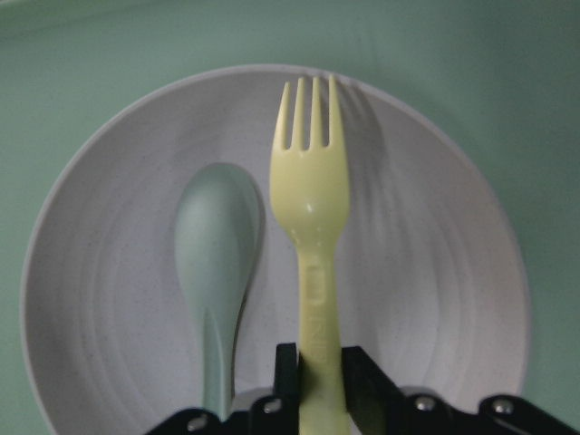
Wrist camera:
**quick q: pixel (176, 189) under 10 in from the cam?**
yes

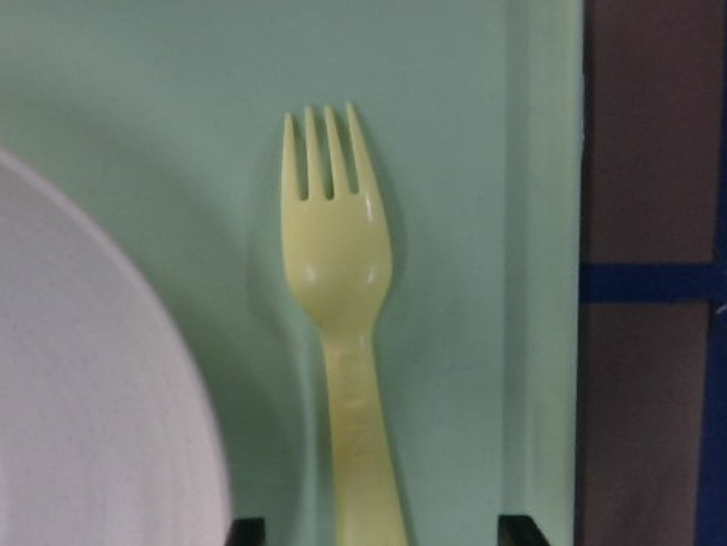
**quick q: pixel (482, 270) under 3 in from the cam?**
no

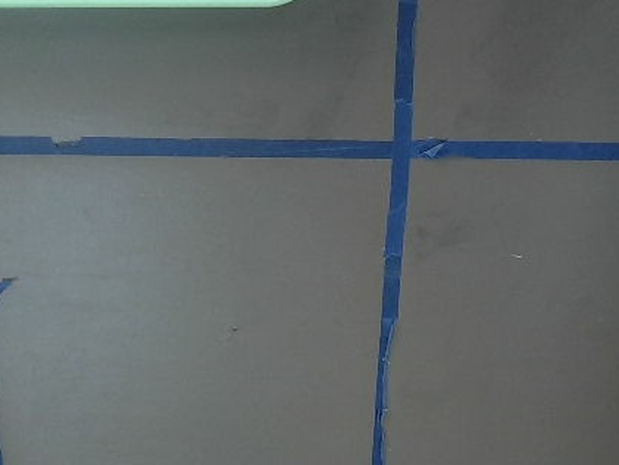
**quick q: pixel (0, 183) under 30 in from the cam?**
yes

